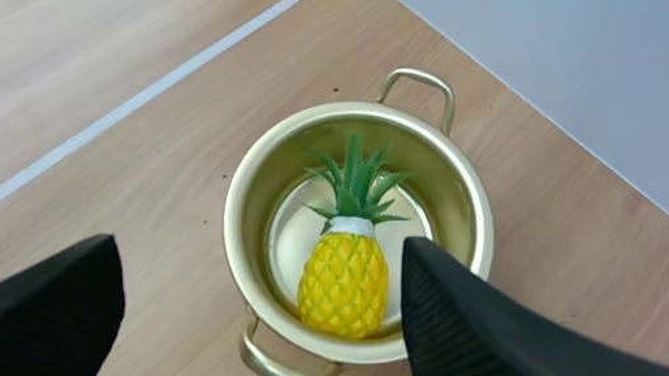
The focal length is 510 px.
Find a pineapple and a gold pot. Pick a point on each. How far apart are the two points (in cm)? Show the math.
Pineapple: pixel (342, 290), depth ≈ 30.1 cm
Gold pot: pixel (270, 232), depth ≈ 36.2 cm
Offset in the image plane ≈ 5.4 cm
Depth offset = 36.2 - 30.1 = 6.1 cm
Distance = √(offset in the image plane² + depth offset²) = √(5.4² + 6.1²) = 8.1 cm
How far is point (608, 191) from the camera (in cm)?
39.3
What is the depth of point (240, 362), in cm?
33.2
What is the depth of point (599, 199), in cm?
39.0
